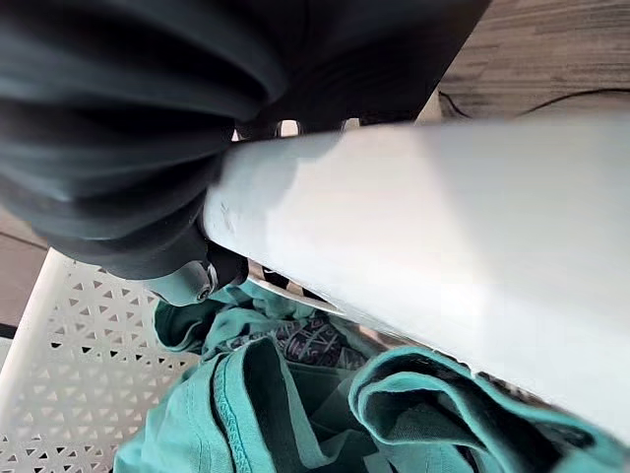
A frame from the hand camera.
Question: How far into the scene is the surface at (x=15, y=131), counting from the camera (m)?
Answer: 0.037 metres.

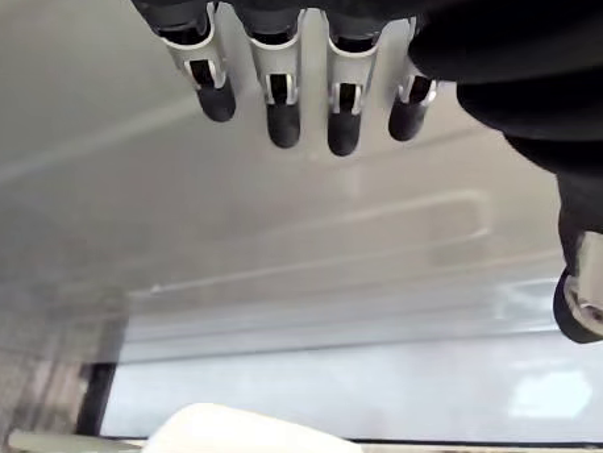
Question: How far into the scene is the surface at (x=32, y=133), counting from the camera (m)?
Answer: 0.201 metres.

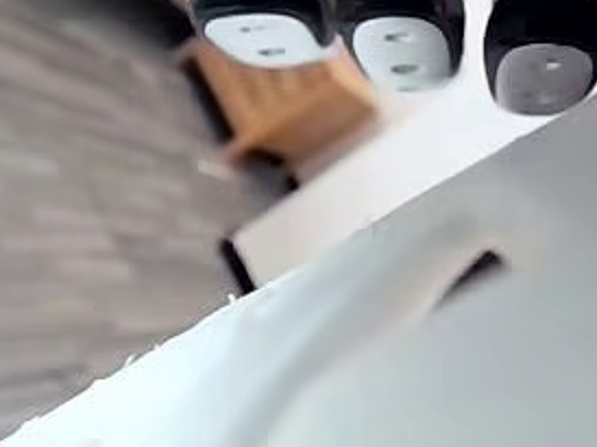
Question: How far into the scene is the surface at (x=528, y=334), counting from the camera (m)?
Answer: 0.048 metres.

